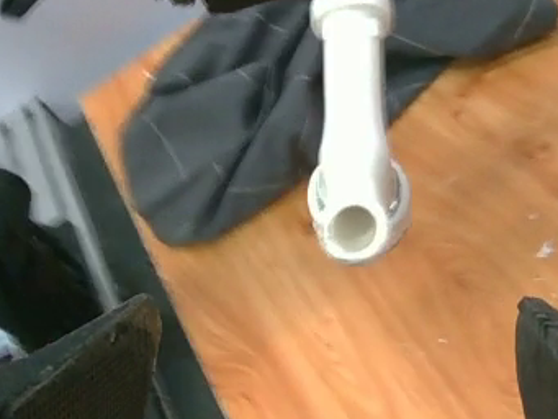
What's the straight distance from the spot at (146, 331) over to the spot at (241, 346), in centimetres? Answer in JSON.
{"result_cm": 35.2}
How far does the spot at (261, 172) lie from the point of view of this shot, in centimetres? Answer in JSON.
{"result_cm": 52.8}
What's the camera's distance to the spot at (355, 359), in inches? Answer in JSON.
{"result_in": 17.4}
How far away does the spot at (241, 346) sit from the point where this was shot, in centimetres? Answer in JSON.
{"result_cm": 48.7}
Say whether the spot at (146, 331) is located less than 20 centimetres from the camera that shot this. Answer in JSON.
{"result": true}
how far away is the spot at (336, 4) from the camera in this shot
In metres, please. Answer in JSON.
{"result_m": 0.221}
